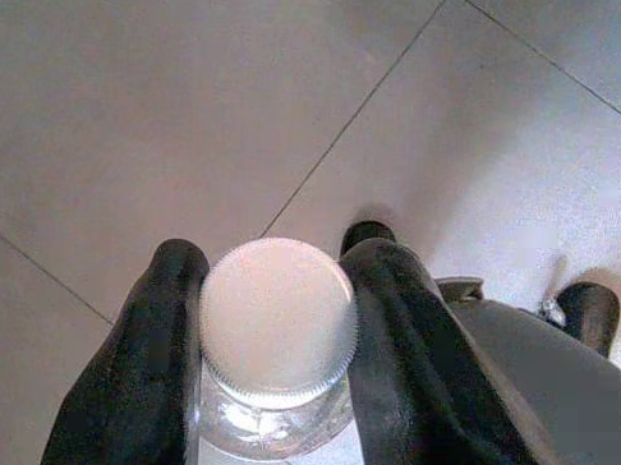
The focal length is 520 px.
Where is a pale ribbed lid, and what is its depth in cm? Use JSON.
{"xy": [279, 321], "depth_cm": 8.4}
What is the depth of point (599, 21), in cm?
58.1
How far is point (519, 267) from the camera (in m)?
0.613
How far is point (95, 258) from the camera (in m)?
0.700
